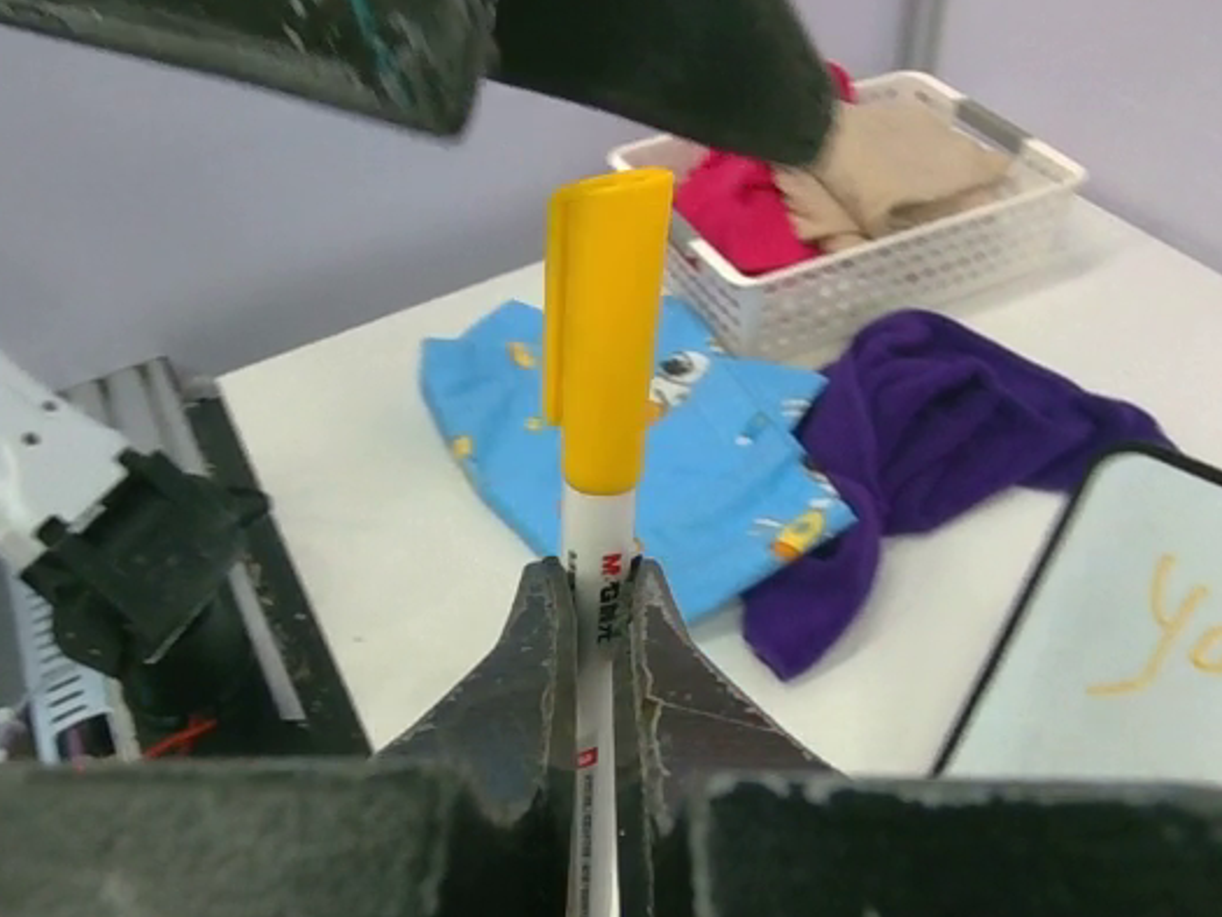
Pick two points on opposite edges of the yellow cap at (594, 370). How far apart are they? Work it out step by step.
Actual size ≈ 4.0 cm
Endpoints: (582, 491), (614, 173)
Size in the image = √((614 - 582)² + (491 - 173)²) = 320 px
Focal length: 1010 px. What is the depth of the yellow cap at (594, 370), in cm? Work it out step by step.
Distance = focal length · actual size / size in the image = 1010 · 4.0 / 320 = 12.6 cm
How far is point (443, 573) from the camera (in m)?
0.59
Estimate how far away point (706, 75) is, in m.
0.17
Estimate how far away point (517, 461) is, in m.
0.63
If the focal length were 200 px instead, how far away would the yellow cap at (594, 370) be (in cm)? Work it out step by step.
Distance = focal length · actual size / size in the image = 200 · 4.0 / 320 = 2.5 cm
